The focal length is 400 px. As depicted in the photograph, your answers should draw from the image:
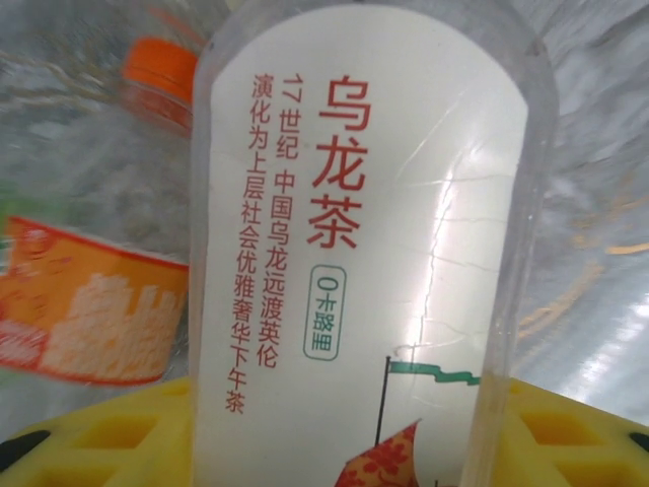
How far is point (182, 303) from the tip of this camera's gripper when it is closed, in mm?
70

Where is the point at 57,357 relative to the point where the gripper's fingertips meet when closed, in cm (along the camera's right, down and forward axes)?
(-7.9, -0.3, 2.0)

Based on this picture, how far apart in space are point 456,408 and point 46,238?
12.1cm

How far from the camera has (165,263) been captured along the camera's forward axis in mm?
126

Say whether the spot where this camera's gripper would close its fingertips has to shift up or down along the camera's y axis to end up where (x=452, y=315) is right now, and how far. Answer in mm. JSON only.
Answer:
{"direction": "up", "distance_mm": 25}

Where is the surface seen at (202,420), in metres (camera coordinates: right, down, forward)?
(-0.020, 0.028, 0.063)

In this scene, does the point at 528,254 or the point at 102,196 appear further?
the point at 102,196

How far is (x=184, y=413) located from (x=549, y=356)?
12.9cm

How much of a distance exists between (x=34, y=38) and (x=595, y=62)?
0.749ft

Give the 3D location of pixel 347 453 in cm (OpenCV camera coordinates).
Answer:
(0.3, 2.9, 5.6)

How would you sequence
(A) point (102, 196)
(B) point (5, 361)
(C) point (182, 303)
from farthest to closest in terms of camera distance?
(A) point (102, 196) → (C) point (182, 303) → (B) point (5, 361)

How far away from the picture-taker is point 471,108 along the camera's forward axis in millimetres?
55

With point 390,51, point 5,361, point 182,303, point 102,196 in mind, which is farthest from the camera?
point 102,196

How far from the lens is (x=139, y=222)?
16.6 cm

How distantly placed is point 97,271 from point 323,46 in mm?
96

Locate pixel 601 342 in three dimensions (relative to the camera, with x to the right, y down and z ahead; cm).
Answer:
(9.7, 3.5, 14.1)

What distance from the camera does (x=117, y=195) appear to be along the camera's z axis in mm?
167

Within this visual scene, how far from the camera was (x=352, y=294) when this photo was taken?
0.056m

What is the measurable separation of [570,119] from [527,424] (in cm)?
12.1

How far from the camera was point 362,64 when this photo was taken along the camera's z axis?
56 mm

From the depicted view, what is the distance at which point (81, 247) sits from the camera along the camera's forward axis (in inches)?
4.55

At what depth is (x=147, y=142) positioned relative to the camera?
165 mm

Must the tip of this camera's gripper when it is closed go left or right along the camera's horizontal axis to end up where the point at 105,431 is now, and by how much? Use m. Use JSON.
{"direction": "left", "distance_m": 0.038}

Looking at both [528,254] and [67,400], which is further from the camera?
[528,254]

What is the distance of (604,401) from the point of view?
5.53 inches

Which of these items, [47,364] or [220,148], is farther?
[47,364]

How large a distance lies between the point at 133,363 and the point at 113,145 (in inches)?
3.79
